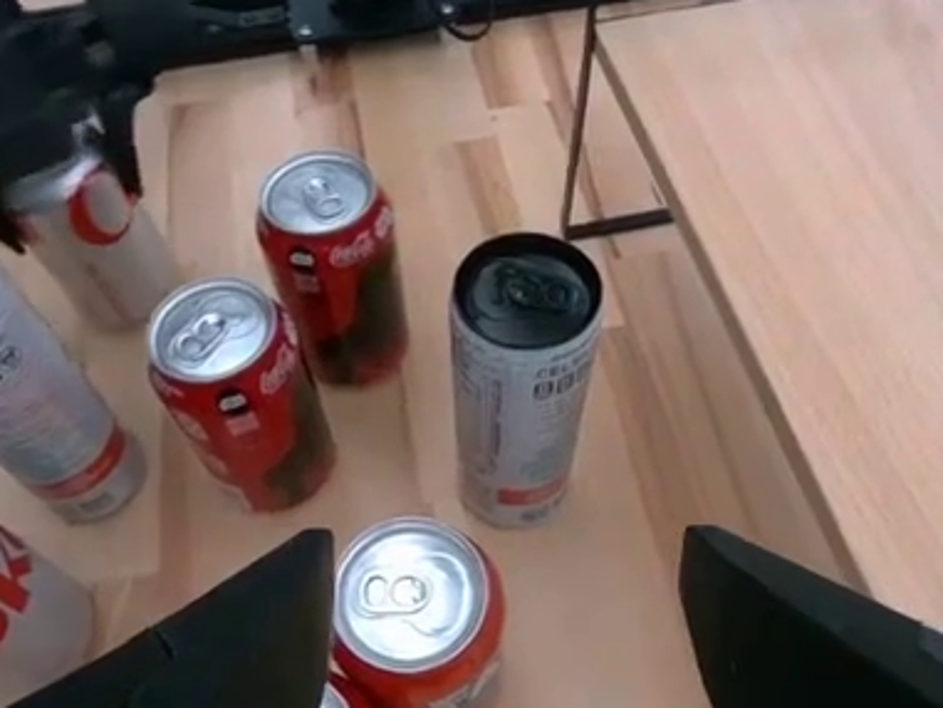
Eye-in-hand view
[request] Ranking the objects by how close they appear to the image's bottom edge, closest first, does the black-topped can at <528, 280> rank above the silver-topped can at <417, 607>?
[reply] no
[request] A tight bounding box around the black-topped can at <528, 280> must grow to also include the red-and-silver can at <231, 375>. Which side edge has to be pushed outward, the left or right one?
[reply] left
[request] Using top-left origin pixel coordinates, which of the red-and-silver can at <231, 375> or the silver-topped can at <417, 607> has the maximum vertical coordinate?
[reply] the silver-topped can
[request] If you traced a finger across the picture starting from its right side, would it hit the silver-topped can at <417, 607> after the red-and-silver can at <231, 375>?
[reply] no
